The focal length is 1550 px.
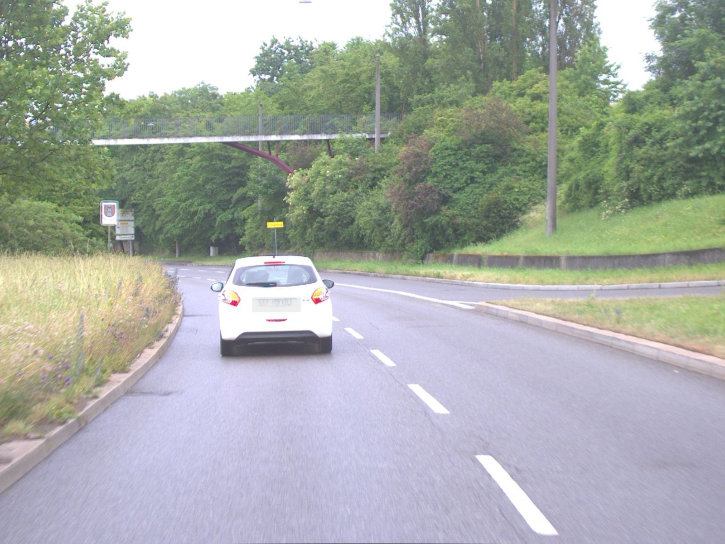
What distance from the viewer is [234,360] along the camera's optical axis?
70.5ft

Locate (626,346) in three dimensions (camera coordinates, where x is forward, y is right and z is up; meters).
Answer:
(22.09, 3.76, -1.05)

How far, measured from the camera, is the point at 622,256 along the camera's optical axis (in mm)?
46434

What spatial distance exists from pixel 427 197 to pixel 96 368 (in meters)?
53.3

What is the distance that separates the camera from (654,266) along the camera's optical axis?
44754 millimetres

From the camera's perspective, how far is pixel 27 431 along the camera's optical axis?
1200 cm

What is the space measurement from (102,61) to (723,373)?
1008 inches

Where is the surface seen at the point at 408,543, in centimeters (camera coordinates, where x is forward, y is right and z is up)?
(827, 24, -143)

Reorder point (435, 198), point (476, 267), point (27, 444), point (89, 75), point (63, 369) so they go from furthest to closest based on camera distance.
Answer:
point (435, 198) > point (476, 267) > point (89, 75) > point (63, 369) > point (27, 444)

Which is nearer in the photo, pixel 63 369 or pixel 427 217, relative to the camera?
pixel 63 369

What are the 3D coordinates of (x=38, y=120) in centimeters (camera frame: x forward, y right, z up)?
(3722, -778, 362)

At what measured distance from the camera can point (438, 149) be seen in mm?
69015

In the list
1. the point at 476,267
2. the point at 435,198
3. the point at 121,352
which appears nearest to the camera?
the point at 121,352

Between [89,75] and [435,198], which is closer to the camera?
[89,75]

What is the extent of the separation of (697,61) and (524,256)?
380 inches

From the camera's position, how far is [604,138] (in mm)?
59164

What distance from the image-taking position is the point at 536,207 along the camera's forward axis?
64.9 m

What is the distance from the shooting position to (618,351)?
69.9 feet

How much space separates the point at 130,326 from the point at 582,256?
30724 mm

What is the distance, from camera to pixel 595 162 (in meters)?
60.7

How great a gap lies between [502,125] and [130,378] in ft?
172

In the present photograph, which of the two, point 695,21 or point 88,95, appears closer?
point 88,95

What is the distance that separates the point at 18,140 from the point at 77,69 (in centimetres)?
253
